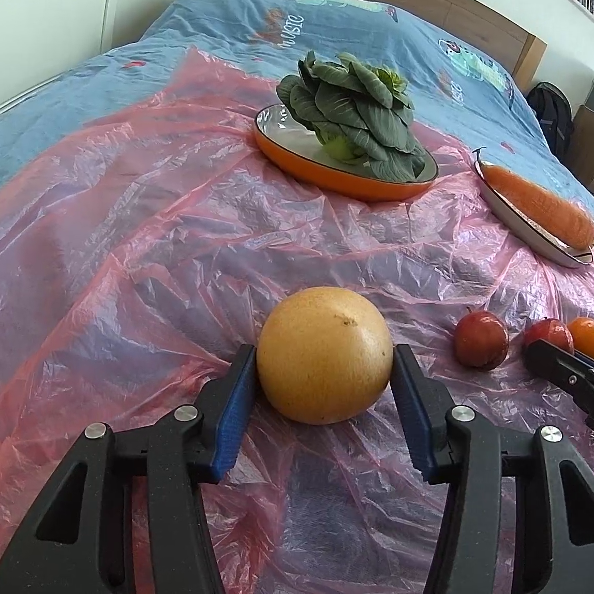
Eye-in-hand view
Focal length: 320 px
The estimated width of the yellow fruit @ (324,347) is 4.6 cm.
